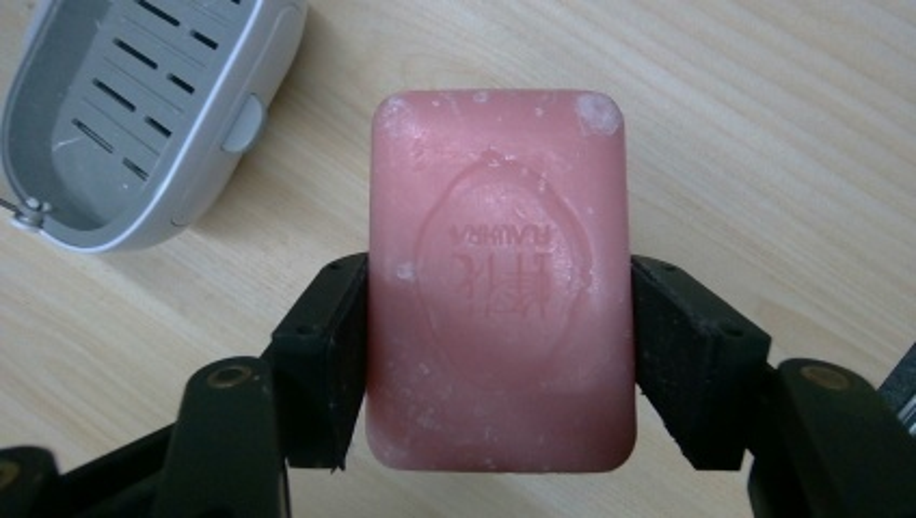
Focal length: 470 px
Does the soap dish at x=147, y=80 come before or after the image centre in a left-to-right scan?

before

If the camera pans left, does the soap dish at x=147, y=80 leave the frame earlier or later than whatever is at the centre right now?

later

